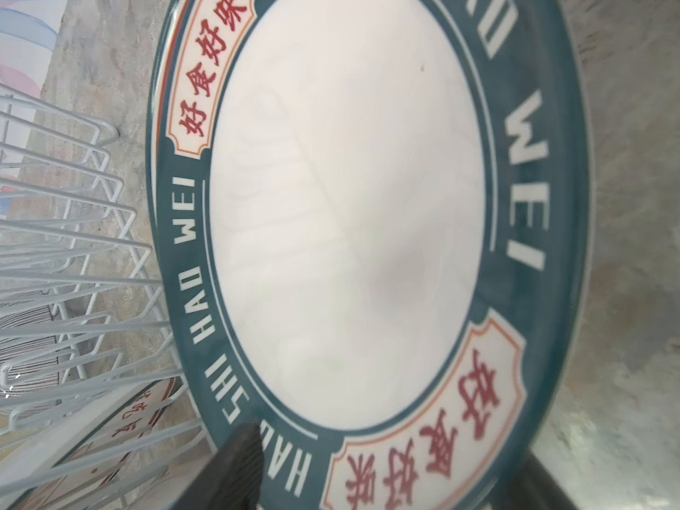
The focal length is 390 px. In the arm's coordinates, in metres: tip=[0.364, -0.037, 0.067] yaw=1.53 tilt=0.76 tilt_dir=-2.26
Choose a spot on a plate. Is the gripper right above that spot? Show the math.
Plate: pixel (369, 174)
Going straight down, the gripper lands at: (412, 409)
Gap right in the picture: about -0.025 m
Gap up in the picture: about 0.064 m
Picture right, in the arm's axes = (cos(yaw), sin(yaw)) = (cos(1.53), sin(1.53)) = (0.041, 0.999)
Picture up, in the arm's axes = (-sin(yaw), cos(yaw)) = (-0.999, 0.041)
Move = gap right * picture right + gap up * picture up = -0.025 * (0.041, 0.999) + 0.064 * (-0.999, 0.041) = (-0.065, -0.022) m
Goal = tip + move = (0.364, -0.037) + (-0.065, -0.022) = (0.299, -0.059) m
Length of the move = sqrt((-0.065)^2 + (-0.022)^2) = 0.069 m
Lined up (within 0.02 m)? 0.069 >= 0.02, so no
